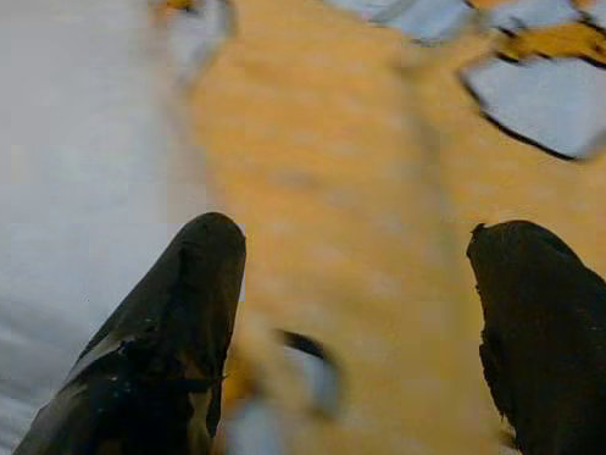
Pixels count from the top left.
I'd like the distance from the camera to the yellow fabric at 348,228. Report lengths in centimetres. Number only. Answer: 22.7
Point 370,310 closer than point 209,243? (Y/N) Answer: N.
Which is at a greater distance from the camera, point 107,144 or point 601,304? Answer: point 107,144
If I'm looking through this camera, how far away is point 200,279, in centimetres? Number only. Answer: 8.0
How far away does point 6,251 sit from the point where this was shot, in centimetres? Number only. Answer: 33.6
